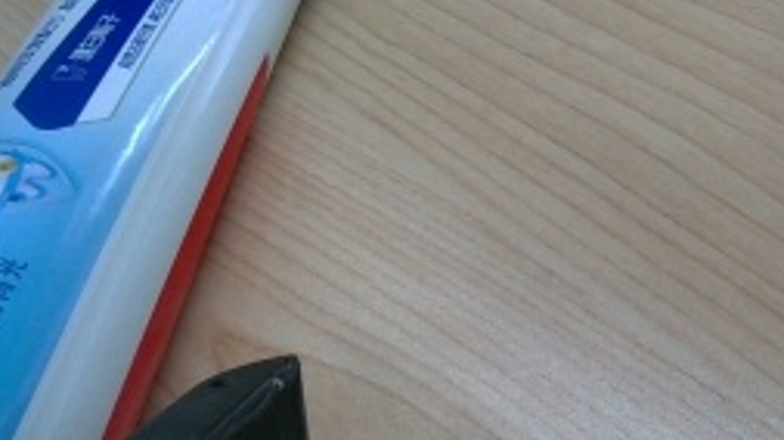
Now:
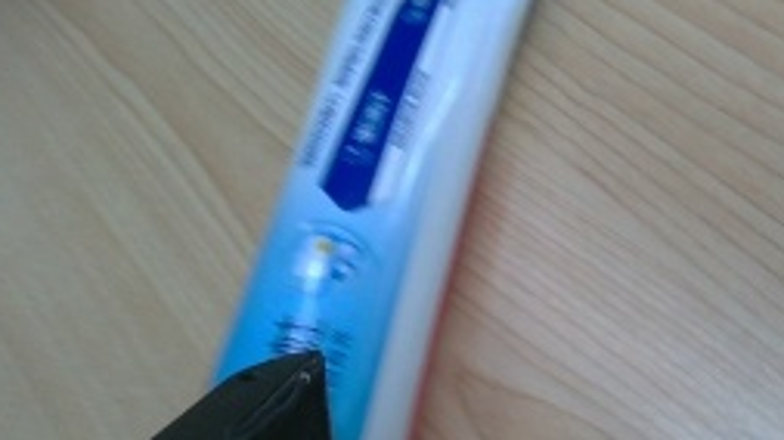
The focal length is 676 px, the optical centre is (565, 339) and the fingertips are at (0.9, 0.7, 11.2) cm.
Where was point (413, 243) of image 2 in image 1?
[137, 170]
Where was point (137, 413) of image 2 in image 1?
out of view
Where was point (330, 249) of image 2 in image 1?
[11, 169]
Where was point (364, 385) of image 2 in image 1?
[41, 326]
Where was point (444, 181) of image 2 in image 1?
[191, 110]
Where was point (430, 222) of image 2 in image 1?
[166, 152]
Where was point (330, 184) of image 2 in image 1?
[28, 103]
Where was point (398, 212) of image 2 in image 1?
[113, 132]
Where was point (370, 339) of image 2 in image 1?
[55, 271]
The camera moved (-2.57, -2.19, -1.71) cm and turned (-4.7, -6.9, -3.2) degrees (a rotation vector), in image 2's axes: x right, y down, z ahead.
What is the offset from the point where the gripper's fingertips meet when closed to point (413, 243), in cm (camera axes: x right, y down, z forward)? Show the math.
In image 1: (137, 170)
Lens distortion: small
With the camera's turn undone = (137, 170) rotated by (4.7, 6.9, 3.2) degrees = (246, 102)
Parallax in x = 246 - 413 = -167 px
Pixels from centre = 246 - 565 = -319 px
Depth = (focal length * move right - pixels from centre * move ahead) / parallax = (676 * (-2.57) - (-319) * (-1.71)) / (-167) = (-1737.32 - 545.49) / (-167) = -2282.81 / (-167) = 13.7 cm
Right of the camera = (x - centre x) * depth / focal length = (413 - 565) * 13.7 / 676 = -3.1 cm
Down from the camera = (y - centre y) * depth / focal length = (243 - 339) * 13.7 / 676 = -1.9 cm
From the fingertips = (right, down, depth) - fingertips = (-3.1, -1.9, 13.7) - (0.9, 0.7, 11.2) = (-4.0, -2.6, 2.5) cm
Between the fingers? no
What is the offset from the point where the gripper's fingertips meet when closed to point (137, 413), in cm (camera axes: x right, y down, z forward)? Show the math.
In image 1: out of view, so can't triangulate
Depth by eye: about 15.4 cm
Right of the camera = (x - centre x) * depth / focal length = (137 - 565) * 15.4 / 676 = -9.8 cm
Down from the camera = (y - centre y) * depth / focal length = (413 - 339) * 15.4 / 676 = 1.7 cm
From the fingertips = (right, down, depth) - fingertips = (-9.8, 1.7, 15.4) - (0.9, 0.7, 11.2) = (-10.7, 1.0, 4.2) cm
Between the fingers? no
